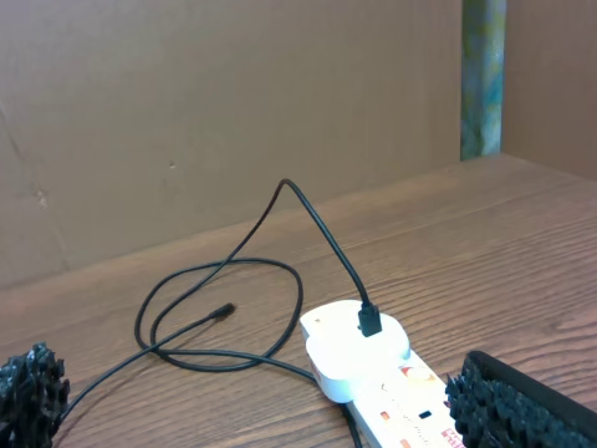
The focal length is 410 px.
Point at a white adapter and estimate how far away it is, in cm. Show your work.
Pixel: (374, 377)
Edges: (348, 407), (416, 356)
Size in pixels = √((416 - 348)² + (407 - 356)²) = 85 px
Real size ≈ 6.1 cm
Distance = focal length × real size / size in pixels = 410 × 6.1 / 85 = 29.4 cm
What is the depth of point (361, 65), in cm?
58.9
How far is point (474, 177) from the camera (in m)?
0.611
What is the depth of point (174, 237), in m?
0.627
